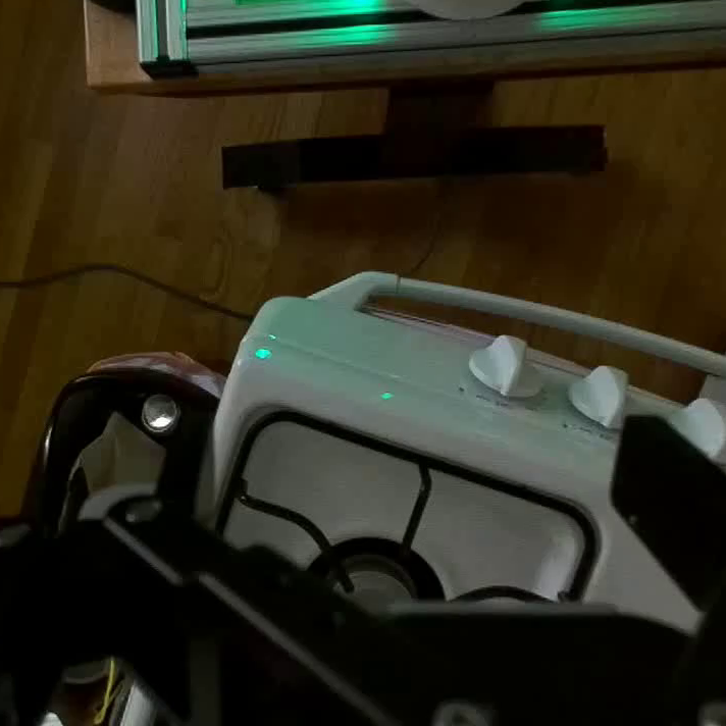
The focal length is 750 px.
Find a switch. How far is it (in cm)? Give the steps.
Position in the image: (502, 370)
Opposite edges: (491, 342), (515, 396)
Size in pixels = sqrt((515 - 491)^2 + (396 - 342)^2) = 59 px
Real size ≈ 4.1 cm
Distance = focal length * real size / size in pixels = 750 * 4.1 / 59 = 52.1 cm
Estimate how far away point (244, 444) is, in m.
0.483
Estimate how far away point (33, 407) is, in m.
1.472
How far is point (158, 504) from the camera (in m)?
0.119
